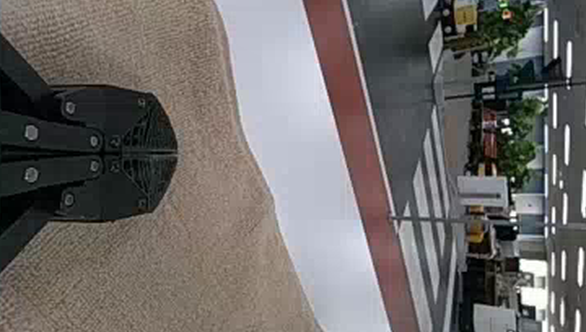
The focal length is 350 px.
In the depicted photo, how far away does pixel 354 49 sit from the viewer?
284.3 cm

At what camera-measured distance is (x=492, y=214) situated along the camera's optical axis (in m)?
8.041

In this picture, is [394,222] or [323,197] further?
[394,222]

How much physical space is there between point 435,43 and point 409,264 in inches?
184.24

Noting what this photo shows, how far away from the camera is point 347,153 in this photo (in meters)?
2.624

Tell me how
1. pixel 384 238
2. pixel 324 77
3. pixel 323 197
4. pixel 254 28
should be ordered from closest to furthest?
pixel 254 28, pixel 323 197, pixel 324 77, pixel 384 238

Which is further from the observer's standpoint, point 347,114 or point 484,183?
point 484,183

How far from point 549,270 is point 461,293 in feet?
13.122

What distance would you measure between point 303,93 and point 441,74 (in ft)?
24.088

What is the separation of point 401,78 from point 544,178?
1012.4 cm

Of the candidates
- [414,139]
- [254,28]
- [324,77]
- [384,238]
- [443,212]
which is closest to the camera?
[254,28]

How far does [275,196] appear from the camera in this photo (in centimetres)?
33.5

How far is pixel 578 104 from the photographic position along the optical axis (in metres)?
7.933

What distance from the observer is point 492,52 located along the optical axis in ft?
25.568

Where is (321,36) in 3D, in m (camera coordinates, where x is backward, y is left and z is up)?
(-2.317, -0.190, 0.864)

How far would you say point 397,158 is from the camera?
392.6 cm

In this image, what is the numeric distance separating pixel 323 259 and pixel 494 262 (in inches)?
395.61

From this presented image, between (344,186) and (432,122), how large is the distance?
234.70 inches

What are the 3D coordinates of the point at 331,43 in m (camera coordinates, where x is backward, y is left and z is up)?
(-2.454, -0.270, 0.869)

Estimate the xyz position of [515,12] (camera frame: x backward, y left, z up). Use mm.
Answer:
(-7977, -5176, 3586)

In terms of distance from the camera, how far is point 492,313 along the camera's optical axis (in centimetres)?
730.5

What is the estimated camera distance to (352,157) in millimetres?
2709

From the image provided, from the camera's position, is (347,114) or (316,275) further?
(347,114)
